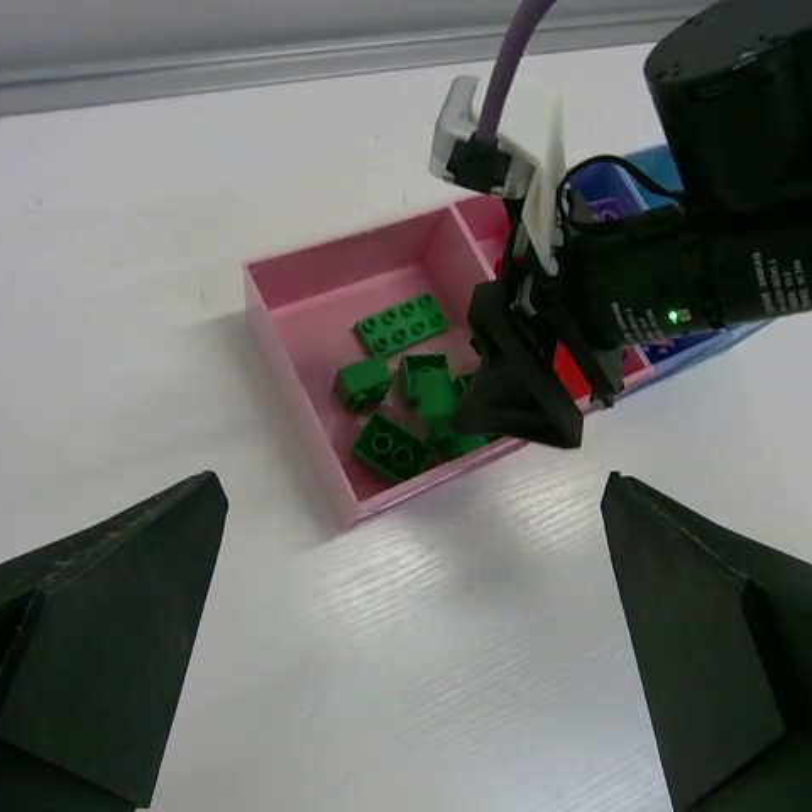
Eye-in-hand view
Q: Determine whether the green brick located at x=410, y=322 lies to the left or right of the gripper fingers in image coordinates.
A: left
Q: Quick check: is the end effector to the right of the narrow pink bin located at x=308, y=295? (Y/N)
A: Y
